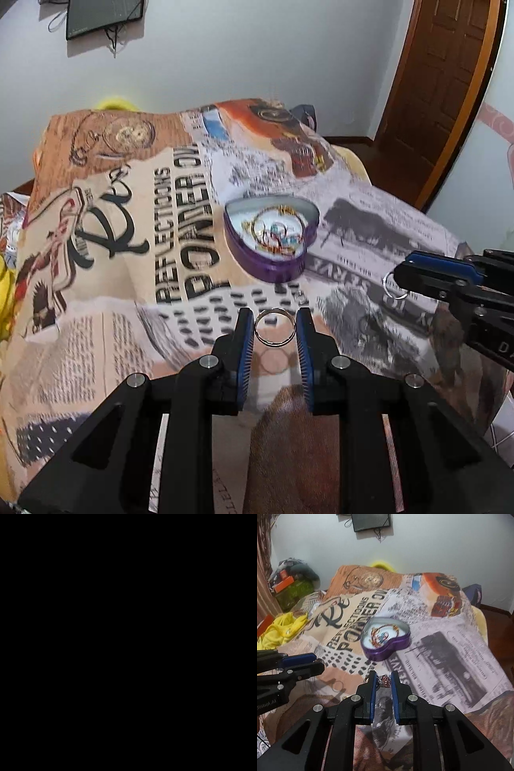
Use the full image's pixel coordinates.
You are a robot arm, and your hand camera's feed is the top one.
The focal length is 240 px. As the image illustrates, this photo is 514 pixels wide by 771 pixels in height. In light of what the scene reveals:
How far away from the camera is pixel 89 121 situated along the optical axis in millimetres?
411

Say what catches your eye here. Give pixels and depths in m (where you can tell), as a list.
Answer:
- bedspread [117, 277]: 0.202 m
- silver ring [275, 328]

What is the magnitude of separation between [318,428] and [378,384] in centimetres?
10.1

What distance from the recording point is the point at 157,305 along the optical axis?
0.641 ft

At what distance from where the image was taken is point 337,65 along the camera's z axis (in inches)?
49.52

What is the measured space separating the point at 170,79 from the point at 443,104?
1.808 metres

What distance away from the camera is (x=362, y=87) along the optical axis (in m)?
1.468

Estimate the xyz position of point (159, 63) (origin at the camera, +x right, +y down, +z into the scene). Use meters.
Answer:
(-0.533, -0.996, 0.883)

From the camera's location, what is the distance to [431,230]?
11.13 inches

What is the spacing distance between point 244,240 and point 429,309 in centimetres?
19.9

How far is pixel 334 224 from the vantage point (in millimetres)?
281

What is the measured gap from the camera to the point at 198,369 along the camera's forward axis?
75mm

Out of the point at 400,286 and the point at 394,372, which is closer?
the point at 400,286

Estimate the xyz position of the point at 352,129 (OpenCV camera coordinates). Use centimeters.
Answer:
(82.1, -112.7, 180.6)

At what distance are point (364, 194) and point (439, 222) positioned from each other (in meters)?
1.067

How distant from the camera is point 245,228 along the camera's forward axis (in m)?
0.245

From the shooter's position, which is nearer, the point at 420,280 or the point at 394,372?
the point at 420,280

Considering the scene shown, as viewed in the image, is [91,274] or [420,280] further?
[91,274]
